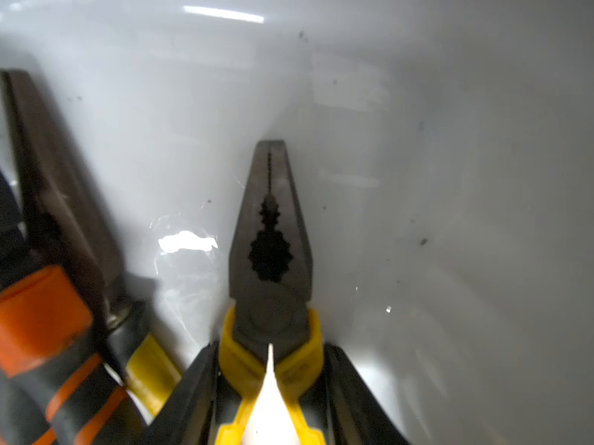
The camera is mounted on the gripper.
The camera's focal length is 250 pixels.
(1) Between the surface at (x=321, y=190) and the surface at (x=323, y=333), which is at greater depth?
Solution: surface at (x=323, y=333)
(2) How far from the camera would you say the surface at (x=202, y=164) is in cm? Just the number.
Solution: 6.7
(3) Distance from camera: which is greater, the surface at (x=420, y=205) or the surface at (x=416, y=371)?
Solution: surface at (x=416, y=371)
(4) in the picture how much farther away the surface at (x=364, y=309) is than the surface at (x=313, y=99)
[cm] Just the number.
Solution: 2.8
